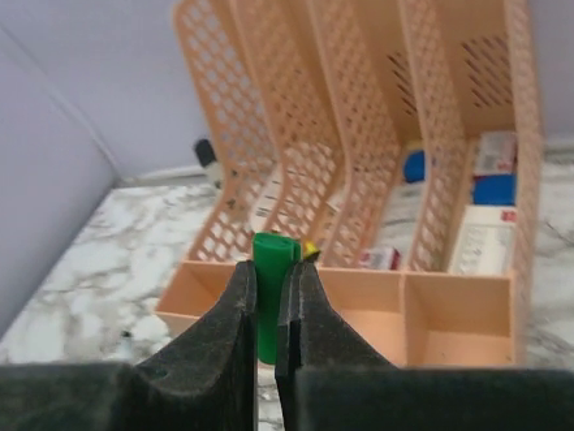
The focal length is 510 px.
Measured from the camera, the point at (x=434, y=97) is 47.4 cm away.
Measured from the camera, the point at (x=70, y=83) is 80.2 cm away.
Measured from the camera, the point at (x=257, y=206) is 64.0 cm away.
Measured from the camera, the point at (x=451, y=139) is 52.5 cm away.
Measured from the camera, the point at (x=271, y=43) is 53.6 cm away.
